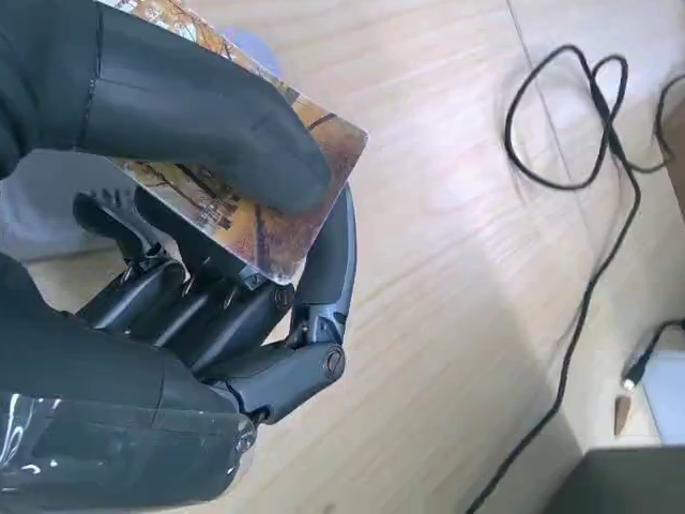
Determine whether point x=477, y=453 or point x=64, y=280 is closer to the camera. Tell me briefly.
That's point x=64, y=280.
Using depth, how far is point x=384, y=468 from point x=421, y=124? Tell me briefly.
Somewhere around 187 mm.
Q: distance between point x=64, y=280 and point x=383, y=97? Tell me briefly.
About 182 mm, straight-line.
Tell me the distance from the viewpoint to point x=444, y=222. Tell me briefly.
273 mm.
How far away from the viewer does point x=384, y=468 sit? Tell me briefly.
Estimated at 232 mm.
